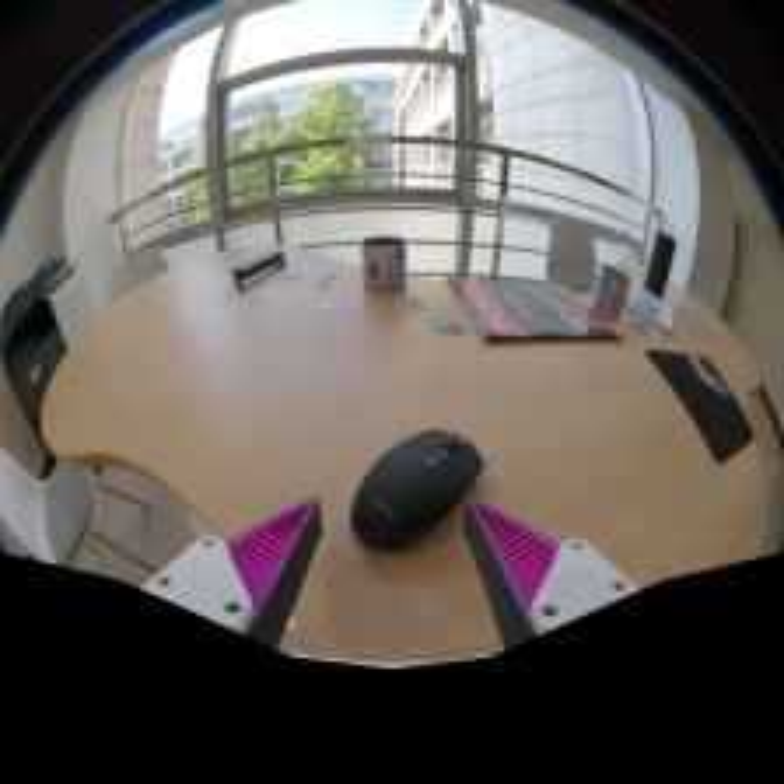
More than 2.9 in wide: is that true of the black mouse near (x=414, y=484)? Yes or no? no
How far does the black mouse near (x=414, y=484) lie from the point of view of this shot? 7.4 in
